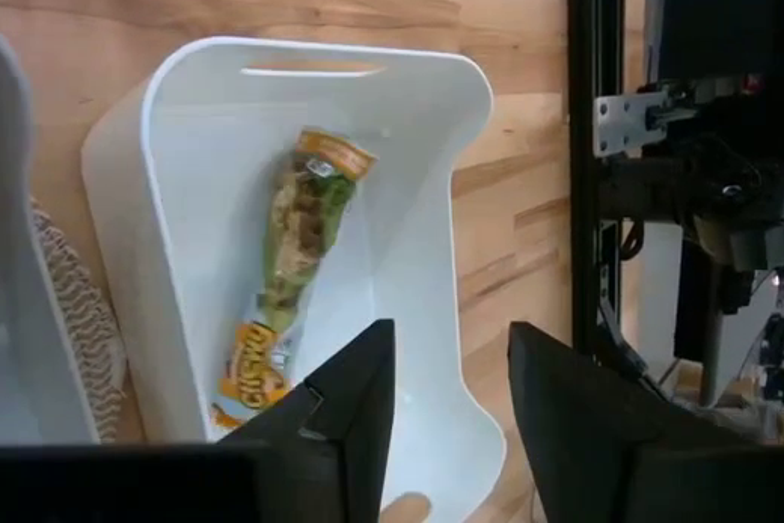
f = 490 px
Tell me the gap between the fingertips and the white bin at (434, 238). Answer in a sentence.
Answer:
The separation between the fingertips and the white bin at (434, 238) measures 0.125 m.
